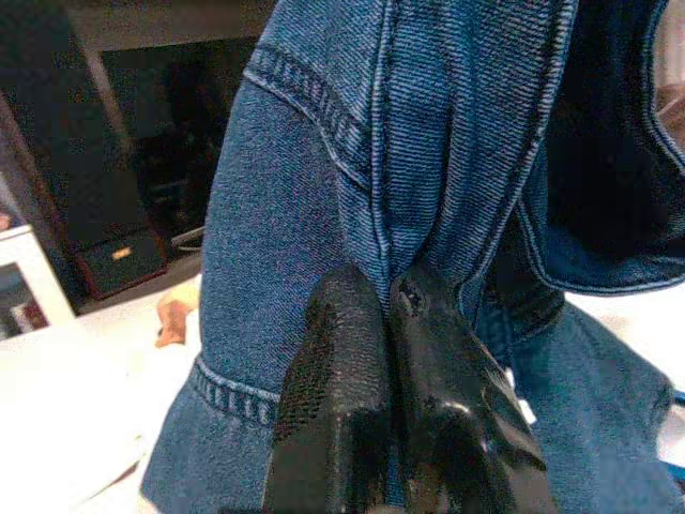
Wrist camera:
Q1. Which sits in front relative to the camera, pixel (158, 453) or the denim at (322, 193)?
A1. The denim at (322, 193).

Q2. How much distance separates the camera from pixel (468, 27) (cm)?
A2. 7.9 cm.

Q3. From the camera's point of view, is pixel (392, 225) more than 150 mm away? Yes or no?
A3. No.

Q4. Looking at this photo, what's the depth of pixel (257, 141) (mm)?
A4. 113 mm.

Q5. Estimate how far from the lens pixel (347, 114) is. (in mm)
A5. 90 mm.

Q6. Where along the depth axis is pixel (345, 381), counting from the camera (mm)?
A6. 61 mm.

